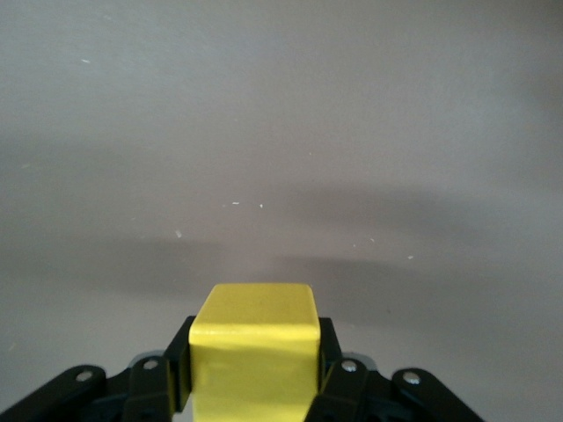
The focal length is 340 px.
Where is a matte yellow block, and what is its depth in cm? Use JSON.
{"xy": [255, 333], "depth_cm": 13.2}
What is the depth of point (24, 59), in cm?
24.7
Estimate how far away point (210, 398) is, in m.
0.134
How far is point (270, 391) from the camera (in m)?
0.135
